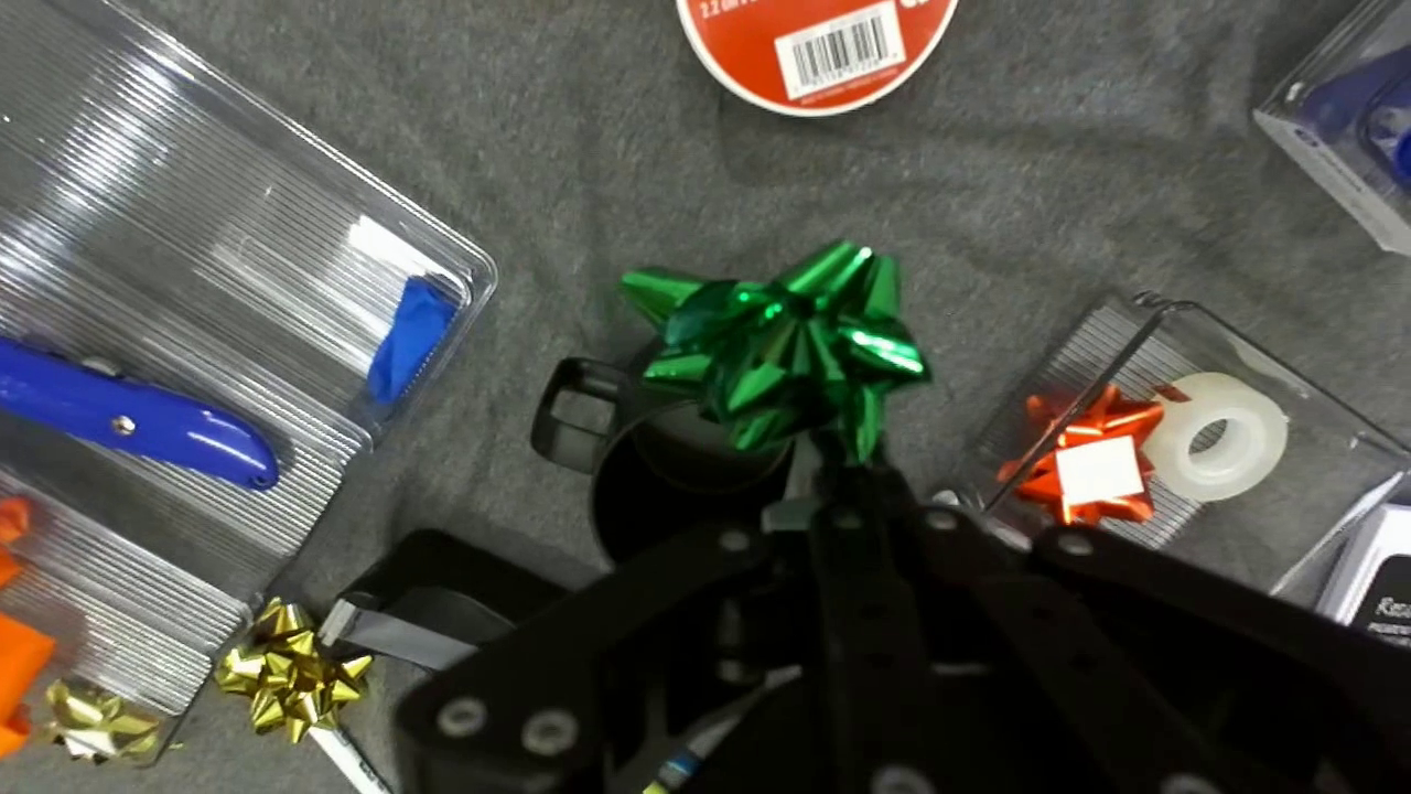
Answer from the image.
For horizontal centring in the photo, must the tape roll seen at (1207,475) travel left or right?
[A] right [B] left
B
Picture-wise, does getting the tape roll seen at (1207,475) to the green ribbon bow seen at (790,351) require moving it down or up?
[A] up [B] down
A
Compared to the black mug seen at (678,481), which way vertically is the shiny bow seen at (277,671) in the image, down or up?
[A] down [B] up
A
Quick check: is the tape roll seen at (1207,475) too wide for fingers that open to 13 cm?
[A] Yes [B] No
B
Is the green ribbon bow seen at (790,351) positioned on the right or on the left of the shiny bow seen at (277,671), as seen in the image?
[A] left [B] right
B
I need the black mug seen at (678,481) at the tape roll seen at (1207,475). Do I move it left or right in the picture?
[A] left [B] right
B
